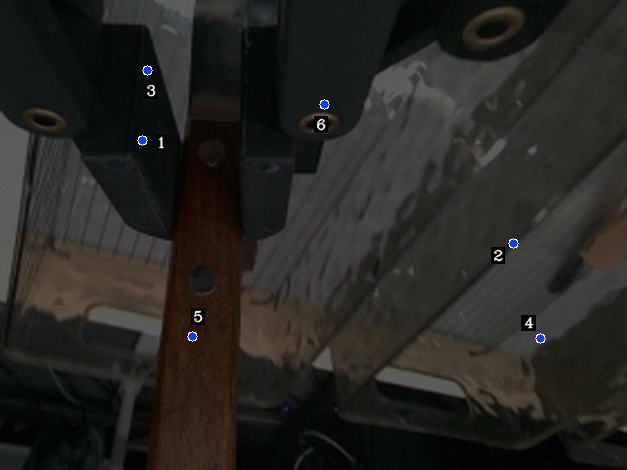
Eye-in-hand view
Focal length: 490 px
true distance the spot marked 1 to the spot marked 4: 37.8 cm.
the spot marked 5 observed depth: 8.1 cm.
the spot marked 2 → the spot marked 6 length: 17.3 cm.
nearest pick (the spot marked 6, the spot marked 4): The spot marked 6.
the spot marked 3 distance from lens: 7.6 cm.
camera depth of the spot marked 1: 7.4 cm.
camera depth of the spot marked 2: 21.5 cm.
